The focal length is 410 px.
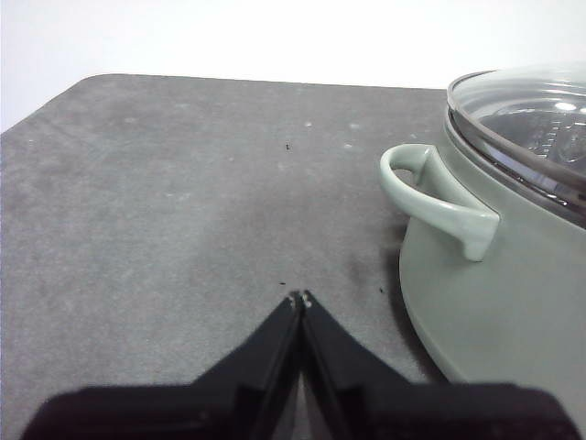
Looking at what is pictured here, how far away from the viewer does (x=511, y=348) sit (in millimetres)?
181

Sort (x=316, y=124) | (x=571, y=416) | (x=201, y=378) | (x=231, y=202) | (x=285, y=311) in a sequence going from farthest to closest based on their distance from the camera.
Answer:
1. (x=316, y=124)
2. (x=231, y=202)
3. (x=571, y=416)
4. (x=285, y=311)
5. (x=201, y=378)

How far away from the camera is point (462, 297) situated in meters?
0.200

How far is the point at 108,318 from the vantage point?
269 millimetres

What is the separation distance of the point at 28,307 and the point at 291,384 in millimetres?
238

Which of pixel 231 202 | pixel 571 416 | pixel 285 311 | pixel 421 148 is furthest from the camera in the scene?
pixel 231 202

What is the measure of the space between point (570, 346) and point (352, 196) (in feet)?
0.892

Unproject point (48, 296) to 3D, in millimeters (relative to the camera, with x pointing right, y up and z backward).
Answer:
(-169, -51, -282)

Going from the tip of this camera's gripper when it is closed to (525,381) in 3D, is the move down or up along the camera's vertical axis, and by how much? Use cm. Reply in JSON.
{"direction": "down", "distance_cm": 4.2}

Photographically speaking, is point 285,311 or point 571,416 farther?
point 571,416

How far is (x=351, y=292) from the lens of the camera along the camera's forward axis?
0.302 m

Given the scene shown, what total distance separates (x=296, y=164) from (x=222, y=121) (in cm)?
15.4

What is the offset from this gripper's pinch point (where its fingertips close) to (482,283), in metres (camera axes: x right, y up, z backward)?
(0.082, -0.001, -0.054)

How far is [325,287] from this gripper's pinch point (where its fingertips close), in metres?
0.175

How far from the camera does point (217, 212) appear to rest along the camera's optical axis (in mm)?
377

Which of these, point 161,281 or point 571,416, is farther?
point 161,281

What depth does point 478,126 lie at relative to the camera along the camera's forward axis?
0.628 ft

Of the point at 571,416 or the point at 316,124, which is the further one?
the point at 316,124

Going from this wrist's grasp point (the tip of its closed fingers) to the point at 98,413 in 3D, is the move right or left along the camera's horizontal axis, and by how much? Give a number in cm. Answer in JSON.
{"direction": "left", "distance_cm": 2.5}

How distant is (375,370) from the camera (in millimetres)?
83

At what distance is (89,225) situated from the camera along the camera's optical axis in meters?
0.348

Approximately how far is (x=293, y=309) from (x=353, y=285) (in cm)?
19.9

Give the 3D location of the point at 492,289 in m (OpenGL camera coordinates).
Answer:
(0.084, -0.030, -0.183)

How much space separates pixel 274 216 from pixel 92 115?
1.102 feet

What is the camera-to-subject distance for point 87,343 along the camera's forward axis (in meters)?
0.252

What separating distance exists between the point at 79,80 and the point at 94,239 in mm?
519

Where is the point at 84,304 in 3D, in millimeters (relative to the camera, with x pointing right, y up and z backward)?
(-143, -56, -277)
